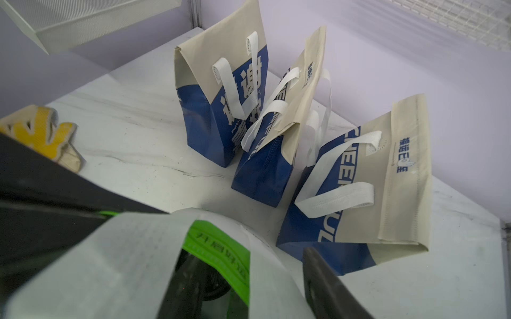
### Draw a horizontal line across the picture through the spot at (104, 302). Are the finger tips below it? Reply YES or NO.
NO

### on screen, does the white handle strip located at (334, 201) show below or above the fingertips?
above

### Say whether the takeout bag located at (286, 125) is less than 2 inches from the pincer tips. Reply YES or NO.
NO

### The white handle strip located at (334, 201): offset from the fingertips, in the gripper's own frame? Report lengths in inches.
3.9 right / 2.3 down / 4.5 forward

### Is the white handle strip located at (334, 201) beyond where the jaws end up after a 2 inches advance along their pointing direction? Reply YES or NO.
YES

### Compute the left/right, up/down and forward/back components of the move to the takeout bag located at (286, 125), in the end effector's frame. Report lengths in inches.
1.4 right / 1.2 up / 4.8 forward

